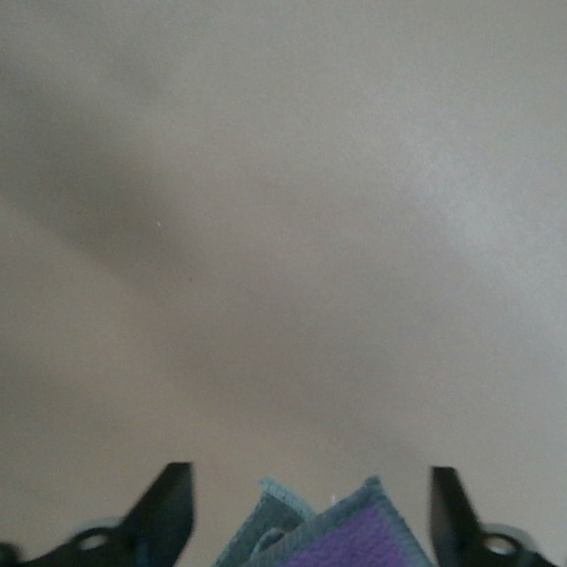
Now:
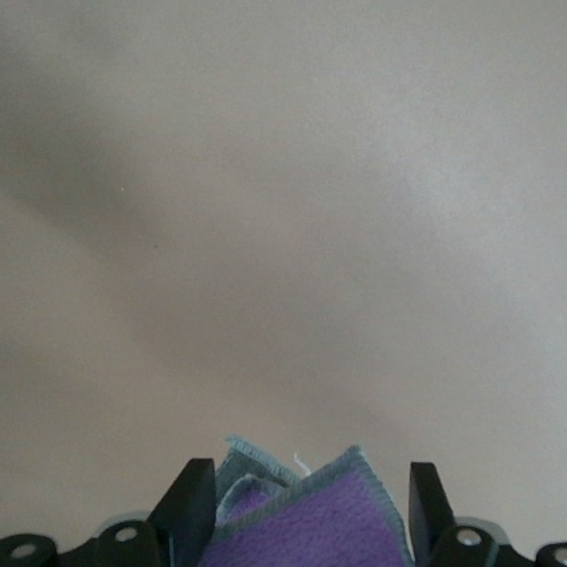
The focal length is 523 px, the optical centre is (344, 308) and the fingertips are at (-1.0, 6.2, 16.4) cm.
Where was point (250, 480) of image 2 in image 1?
[276, 534]
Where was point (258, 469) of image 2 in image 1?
[291, 516]
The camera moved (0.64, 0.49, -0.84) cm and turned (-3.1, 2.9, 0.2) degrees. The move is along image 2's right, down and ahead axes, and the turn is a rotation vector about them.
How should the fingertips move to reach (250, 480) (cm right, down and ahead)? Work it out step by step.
Same point in image 1: (276, 534)
Lens distortion: small
With the camera's turn undone = (276, 534) rotated by (3.1, -2.9, -0.2) degrees = (251, 503)
Parallax in y = 503 - 480 = 23 px
Pixels from centre = 503 - 308 = 195 px
Depth = (focal length * move down - pixels from centre * move ahead) / parallax = (523 * 0.49 - 195 * (-0.84)) / 23 = (256.27 - (-163.8)) / 23 = 420.07 / 23 = 18.3 cm
Right of the camera = (x - centre x) * depth / focal length = (250 - 344) * 18.3 / 523 = -3.3 cm
Down from the camera = (y - centre y) * depth / focal length = (480 - 308) * 18.3 / 523 = 6.0 cm
Offset = (right, down, depth) - fingertips = (-3.3, 6.0, 18.3) - (-1.0, 6.2, 16.4) = (-2.3, -0.2, 1.9) cm
Is that point where the fingertips would close? no
